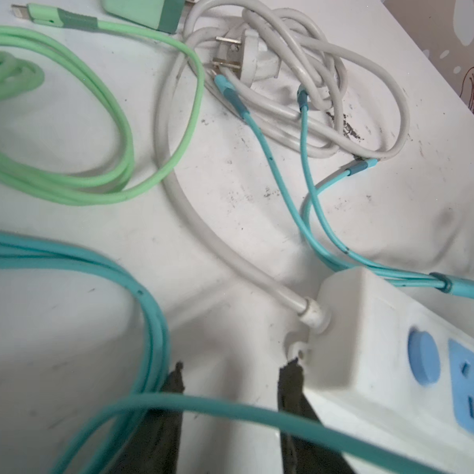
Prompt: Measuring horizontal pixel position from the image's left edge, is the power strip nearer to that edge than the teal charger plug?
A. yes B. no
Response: B

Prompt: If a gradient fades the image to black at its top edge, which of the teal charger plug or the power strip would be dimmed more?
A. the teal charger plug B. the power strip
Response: A

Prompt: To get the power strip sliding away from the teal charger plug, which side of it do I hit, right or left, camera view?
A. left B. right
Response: A

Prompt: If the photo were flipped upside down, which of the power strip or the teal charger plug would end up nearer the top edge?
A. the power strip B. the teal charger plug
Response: A

